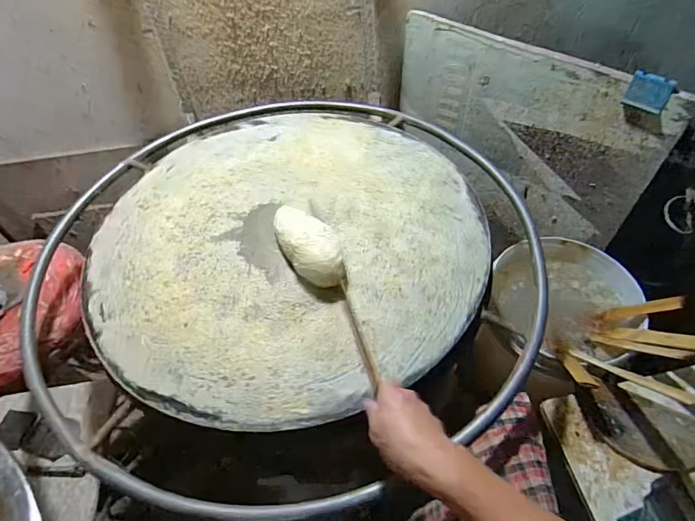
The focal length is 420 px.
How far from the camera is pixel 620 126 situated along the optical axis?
798 millimetres

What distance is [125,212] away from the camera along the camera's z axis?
74.5 centimetres

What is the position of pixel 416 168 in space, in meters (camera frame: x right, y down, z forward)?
(0.129, -0.171, 0.783)

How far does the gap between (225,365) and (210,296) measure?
115 millimetres

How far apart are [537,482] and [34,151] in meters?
1.289

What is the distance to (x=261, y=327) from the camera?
1.933 feet

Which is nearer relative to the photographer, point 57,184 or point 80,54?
point 80,54

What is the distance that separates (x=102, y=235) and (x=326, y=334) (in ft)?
1.398

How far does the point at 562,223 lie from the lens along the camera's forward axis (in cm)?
99.4

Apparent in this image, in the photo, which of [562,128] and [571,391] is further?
[562,128]

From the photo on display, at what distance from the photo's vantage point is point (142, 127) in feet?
3.584

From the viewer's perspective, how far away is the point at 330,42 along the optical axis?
3.254 feet

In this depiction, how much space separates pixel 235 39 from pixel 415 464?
94.3 centimetres

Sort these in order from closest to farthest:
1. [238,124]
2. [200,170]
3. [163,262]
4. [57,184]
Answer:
[163,262] < [200,170] < [238,124] < [57,184]

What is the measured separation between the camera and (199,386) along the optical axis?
542 millimetres

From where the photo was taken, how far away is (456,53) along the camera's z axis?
92.7 cm

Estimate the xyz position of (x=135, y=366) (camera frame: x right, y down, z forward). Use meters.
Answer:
(-0.278, 0.140, 0.562)

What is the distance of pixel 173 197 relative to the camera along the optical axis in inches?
30.03

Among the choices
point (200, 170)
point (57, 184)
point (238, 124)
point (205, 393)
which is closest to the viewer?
point (205, 393)

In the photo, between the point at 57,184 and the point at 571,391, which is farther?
the point at 57,184

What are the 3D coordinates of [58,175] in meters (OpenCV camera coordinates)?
(-0.756, -0.224, 1.128)

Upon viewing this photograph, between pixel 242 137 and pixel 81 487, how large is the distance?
67.7 centimetres

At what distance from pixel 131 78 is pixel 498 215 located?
0.969 metres
